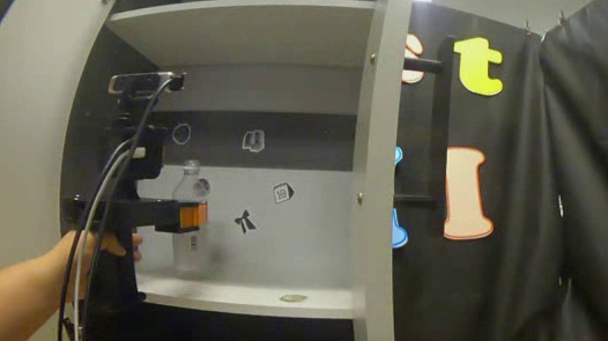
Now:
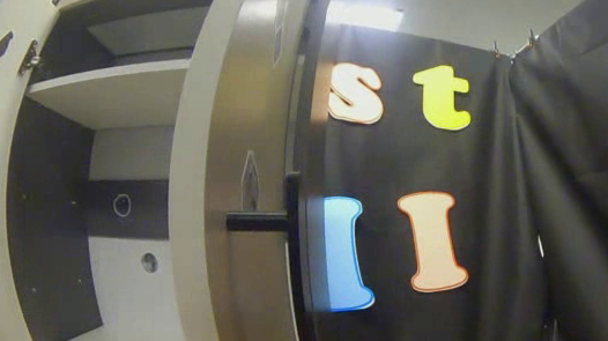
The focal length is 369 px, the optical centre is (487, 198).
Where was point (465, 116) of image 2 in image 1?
[497, 83]
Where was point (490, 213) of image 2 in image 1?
[516, 171]
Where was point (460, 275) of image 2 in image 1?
[486, 226]
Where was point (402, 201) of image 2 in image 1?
[437, 154]
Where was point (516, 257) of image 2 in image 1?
[537, 214]
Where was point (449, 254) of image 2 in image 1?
[476, 206]
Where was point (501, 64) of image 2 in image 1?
[531, 40]
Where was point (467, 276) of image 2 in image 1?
[492, 228]
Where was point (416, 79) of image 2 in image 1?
[455, 47]
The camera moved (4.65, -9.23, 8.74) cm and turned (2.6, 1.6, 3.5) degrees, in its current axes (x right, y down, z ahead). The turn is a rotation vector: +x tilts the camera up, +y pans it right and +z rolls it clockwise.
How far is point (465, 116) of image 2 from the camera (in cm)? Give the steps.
Match in image 1: (497, 83)
Lens distortion: too large to triangulate
Depth ≈ 111.2 cm
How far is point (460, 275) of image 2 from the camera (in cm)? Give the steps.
Match in image 1: (486, 226)
Lens distortion: too large to triangulate
Depth ≈ 97.6 cm
